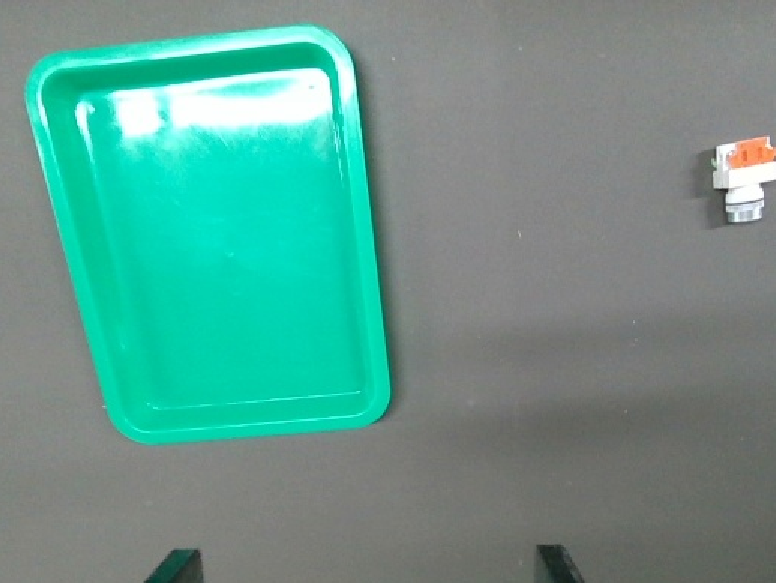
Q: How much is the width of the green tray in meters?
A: 0.261
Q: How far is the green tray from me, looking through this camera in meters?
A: 0.495
